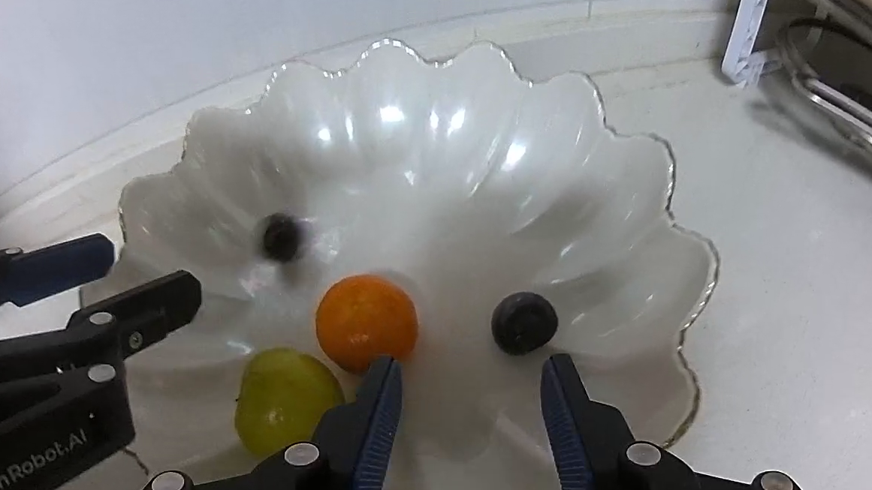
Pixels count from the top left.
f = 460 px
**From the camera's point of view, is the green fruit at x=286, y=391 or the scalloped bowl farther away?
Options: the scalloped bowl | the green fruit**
the scalloped bowl

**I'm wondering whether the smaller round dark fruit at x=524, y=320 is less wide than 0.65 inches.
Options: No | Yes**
No

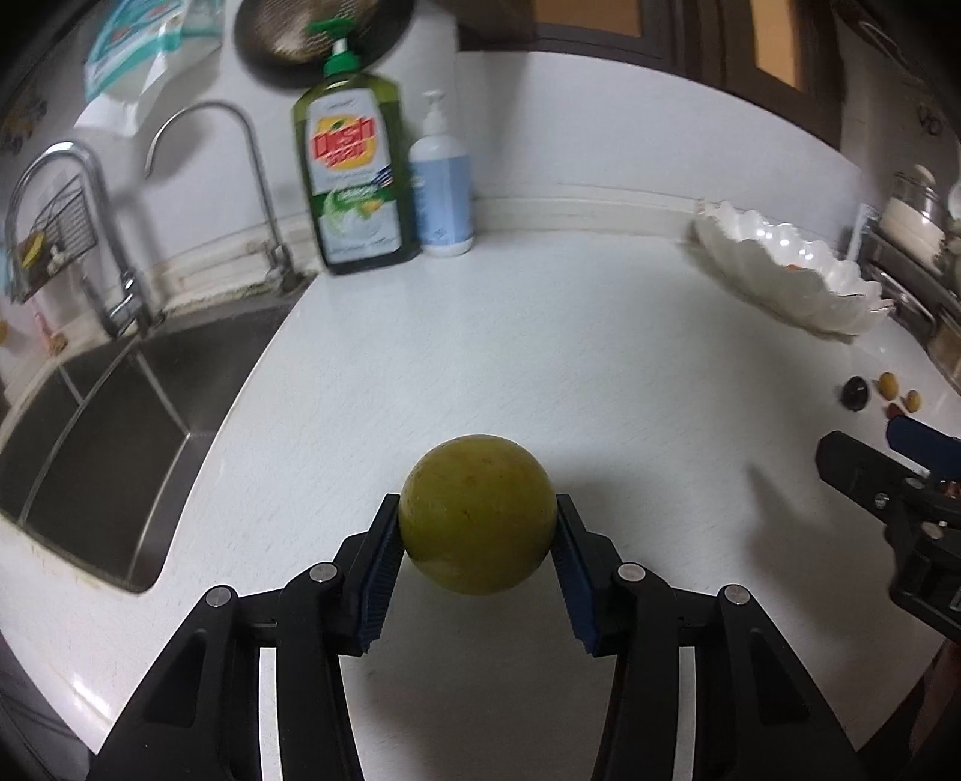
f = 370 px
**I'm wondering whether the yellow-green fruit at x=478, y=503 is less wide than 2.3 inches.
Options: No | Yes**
Yes

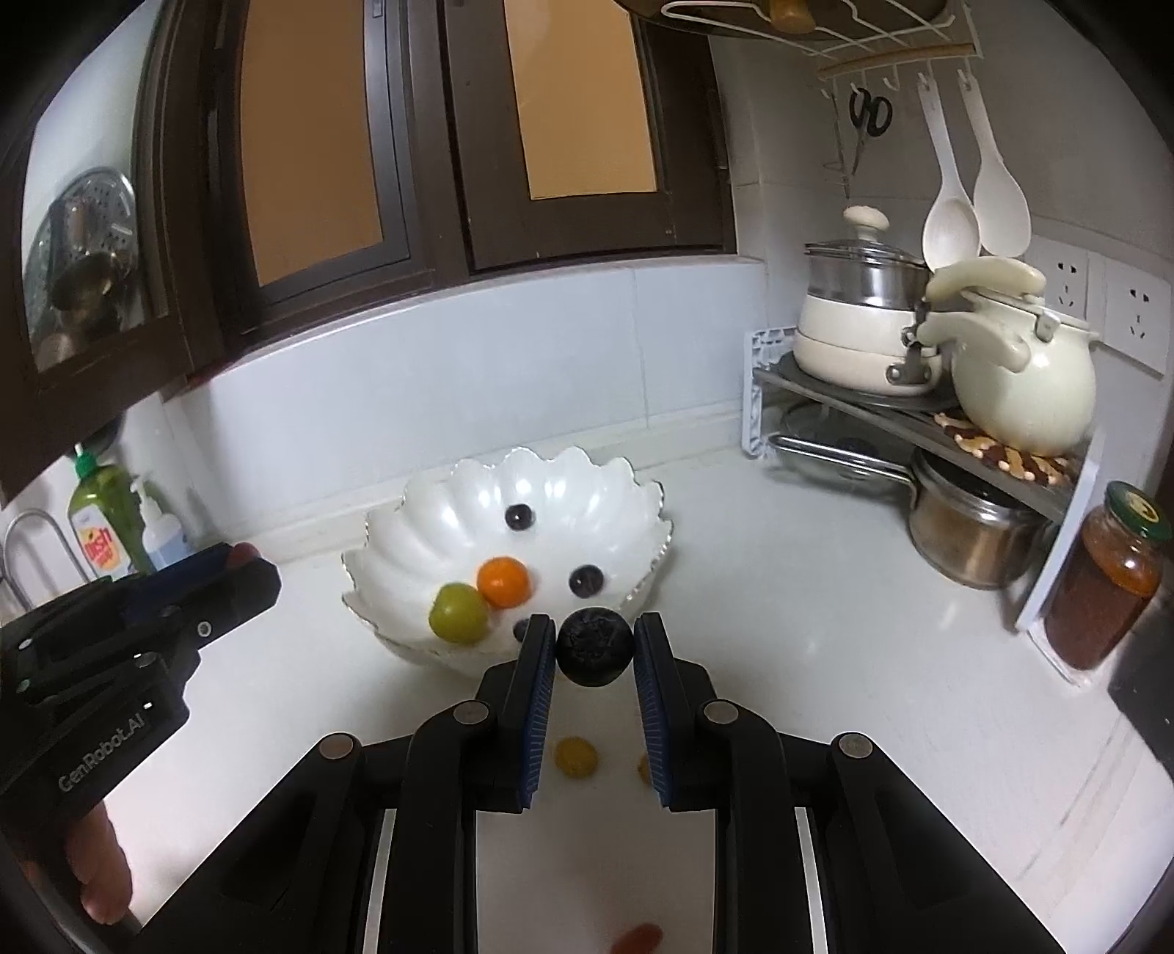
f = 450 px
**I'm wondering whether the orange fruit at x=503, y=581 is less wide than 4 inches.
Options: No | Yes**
Yes

